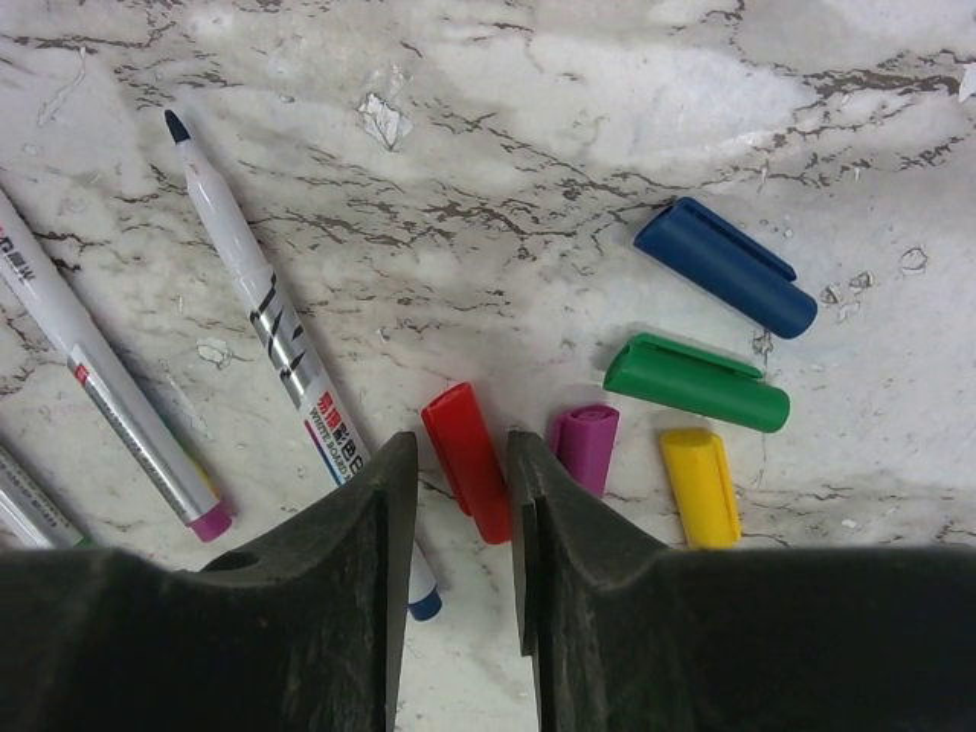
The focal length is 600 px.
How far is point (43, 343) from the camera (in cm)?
14.7
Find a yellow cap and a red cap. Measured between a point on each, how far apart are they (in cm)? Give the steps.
Yellow cap: pixel (696, 464), depth ~ 14.2 cm
Red cap: pixel (452, 418), depth ~ 14.1 cm
Difference in the image plane ~ 5.9 cm
Depth difference = 14.2 - 14.1 = 0.1 cm
Total distance = sqrt(difference in the image plane**2 + depth difference**2) = sqrt(5.9**2 + 0.1**2) = 5.9 cm
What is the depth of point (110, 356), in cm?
14.6
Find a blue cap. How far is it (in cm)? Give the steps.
Location: (690, 237)
Edge pixels: (655, 218), (814, 317)
Size in pixels = sqrt((814 - 655)**2 + (317 - 218)**2) = 187 px
True size ~ 4.1 cm
Distance from the camera = focal length * true size / size in pixels = 600 * 4.1 / 187 = 13.2 cm
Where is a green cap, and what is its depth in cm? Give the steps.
Location: (656, 369)
Edge pixels: (614, 358), (788, 404)
Size in pixels = sqrt((788 - 614)**2 + (404 - 358)**2) = 180 px
True size ~ 4.1 cm
Distance from the camera = focal length * true size / size in pixels = 600 * 4.1 / 180 = 13.7 cm
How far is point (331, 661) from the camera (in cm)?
6.4
